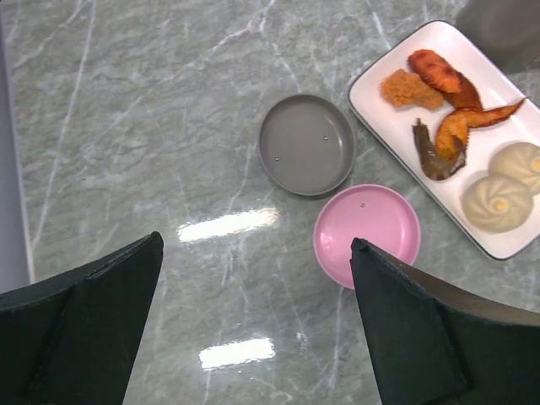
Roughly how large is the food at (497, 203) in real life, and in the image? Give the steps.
True size ≈ 5.8 cm
Opposite edges: (497, 175), (497, 232)
Apparent size = 232 - 175 = 57 px
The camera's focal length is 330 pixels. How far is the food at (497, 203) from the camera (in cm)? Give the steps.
Distance from the camera = focal length * true size / apparent size = 330 * 5.8 / 57 = 33.6 cm
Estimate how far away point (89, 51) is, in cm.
41.3
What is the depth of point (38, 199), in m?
0.390
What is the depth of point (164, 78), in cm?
40.5
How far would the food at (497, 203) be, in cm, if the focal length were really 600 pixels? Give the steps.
Distance from the camera = focal length * true size / apparent size = 600 * 5.8 / 57 = 61.1 cm
